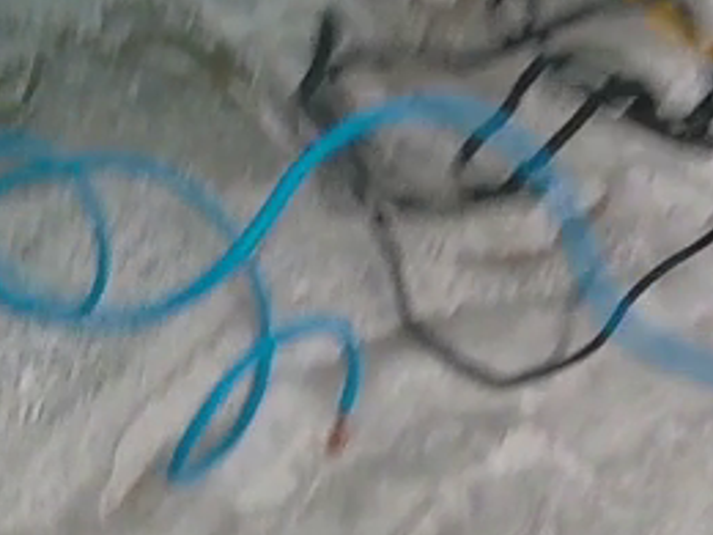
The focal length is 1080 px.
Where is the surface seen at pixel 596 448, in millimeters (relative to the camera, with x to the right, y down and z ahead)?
(42, 31, 185)

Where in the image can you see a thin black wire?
(555, 149)

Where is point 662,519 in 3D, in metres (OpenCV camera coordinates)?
(0.052, 0.043, 0.180)

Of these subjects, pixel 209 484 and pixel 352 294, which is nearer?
pixel 209 484

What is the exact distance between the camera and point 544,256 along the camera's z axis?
207 mm

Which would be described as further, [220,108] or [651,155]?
[651,155]

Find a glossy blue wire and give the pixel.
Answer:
(196, 267)

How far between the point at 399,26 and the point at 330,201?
53mm

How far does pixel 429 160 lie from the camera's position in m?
0.21

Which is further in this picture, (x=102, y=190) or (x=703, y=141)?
(x=703, y=141)

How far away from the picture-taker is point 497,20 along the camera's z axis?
244mm

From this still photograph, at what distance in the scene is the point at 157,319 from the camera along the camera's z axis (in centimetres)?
17.8

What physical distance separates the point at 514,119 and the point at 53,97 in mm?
93

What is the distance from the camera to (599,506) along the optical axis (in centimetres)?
17.8

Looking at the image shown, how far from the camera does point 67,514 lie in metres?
0.16

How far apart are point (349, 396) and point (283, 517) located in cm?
2.4

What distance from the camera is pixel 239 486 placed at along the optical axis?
0.542 feet

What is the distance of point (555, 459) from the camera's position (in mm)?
182
